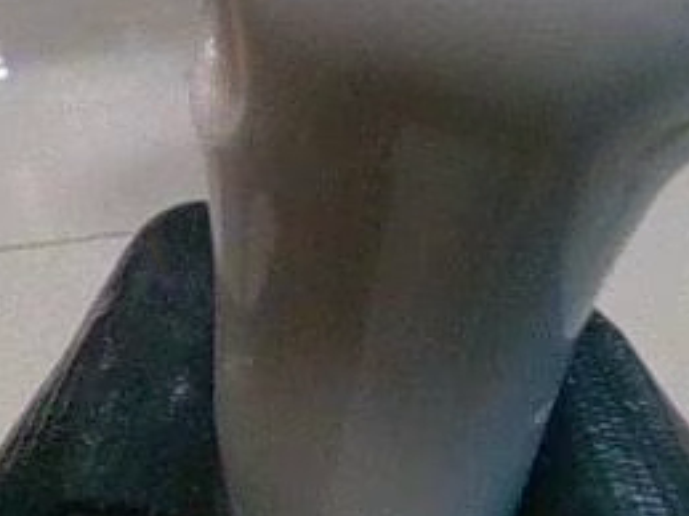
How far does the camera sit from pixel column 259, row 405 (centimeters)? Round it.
Roughly 6 centimeters
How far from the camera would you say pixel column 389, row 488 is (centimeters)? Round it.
Roughly 6 centimeters
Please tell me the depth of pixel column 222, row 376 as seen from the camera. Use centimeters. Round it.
Roughly 6 centimeters
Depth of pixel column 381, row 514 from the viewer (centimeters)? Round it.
Roughly 6 centimeters
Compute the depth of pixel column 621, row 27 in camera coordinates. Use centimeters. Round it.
Roughly 7 centimeters
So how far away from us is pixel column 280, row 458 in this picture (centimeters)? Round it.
Roughly 6 centimeters
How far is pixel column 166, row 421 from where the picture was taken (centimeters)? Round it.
Roughly 6 centimeters
